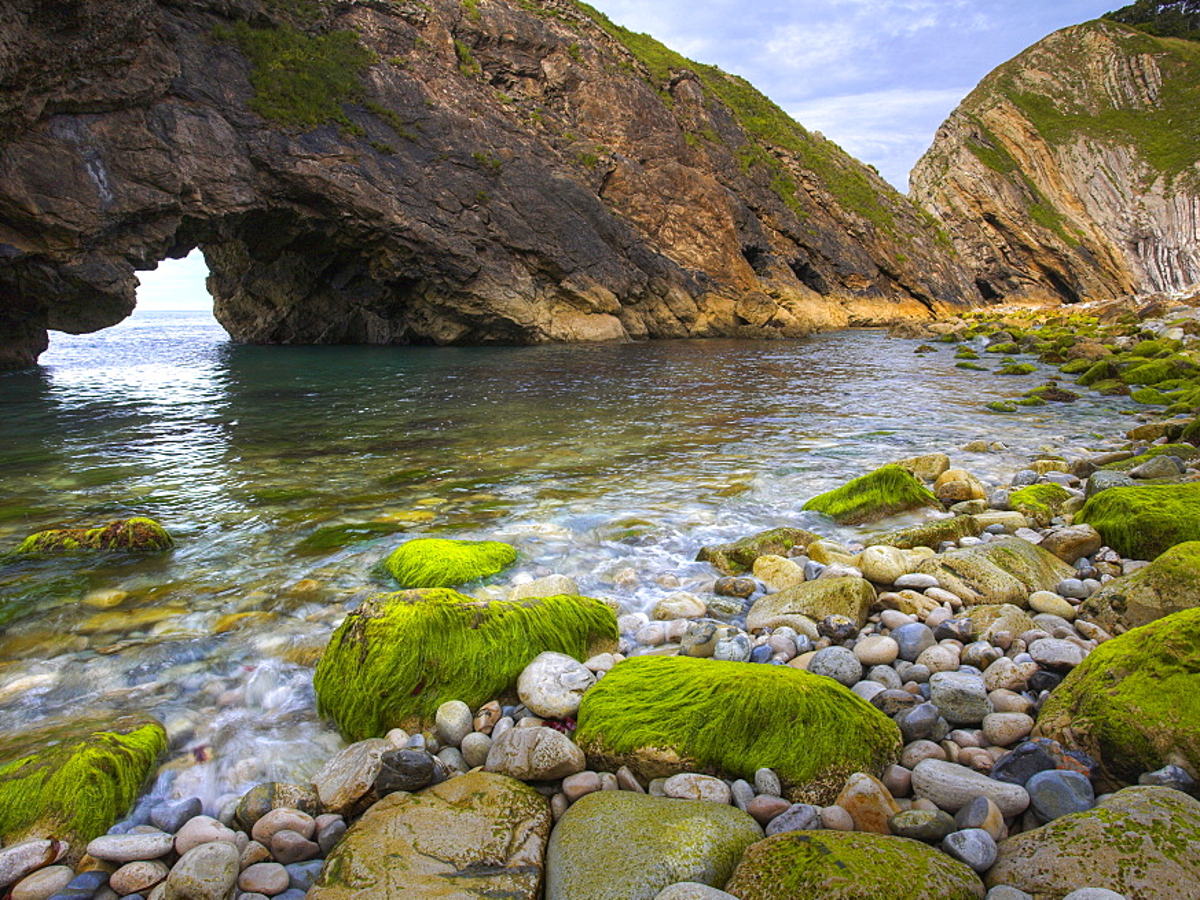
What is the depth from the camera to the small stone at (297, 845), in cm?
251.2
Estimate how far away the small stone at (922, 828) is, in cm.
234.6
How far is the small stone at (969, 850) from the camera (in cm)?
218.9
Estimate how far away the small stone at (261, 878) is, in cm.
234.6
